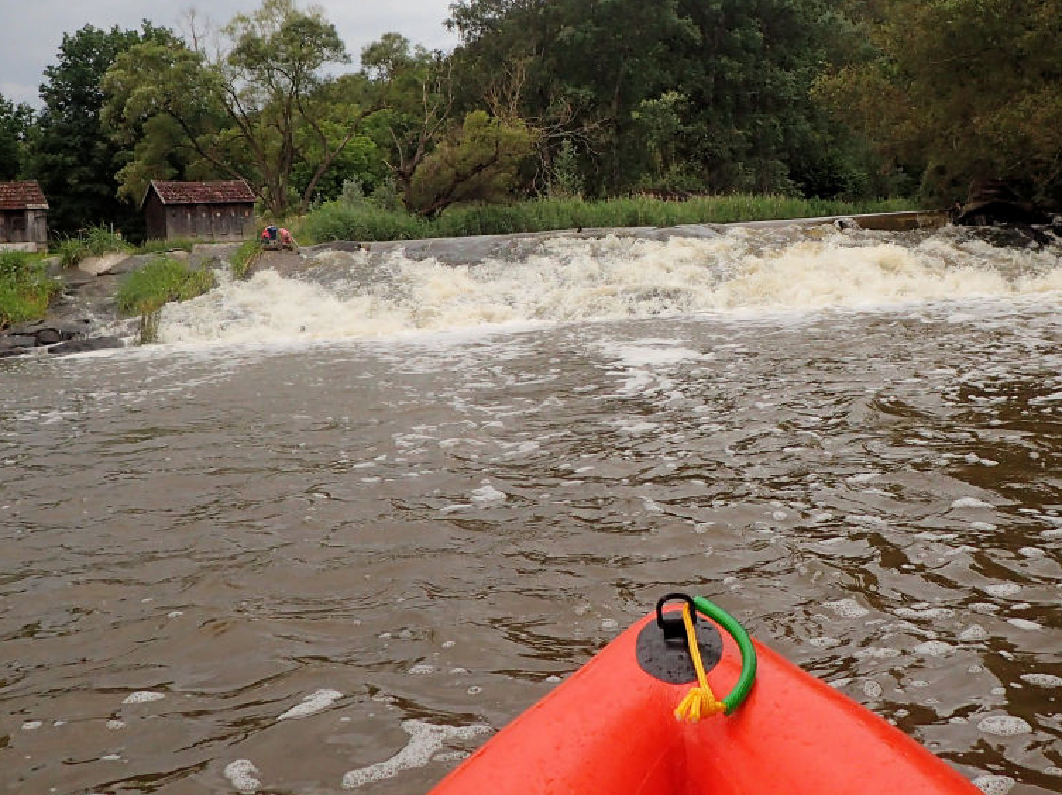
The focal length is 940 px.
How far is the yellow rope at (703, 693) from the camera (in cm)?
155.1
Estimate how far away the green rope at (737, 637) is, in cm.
164.5
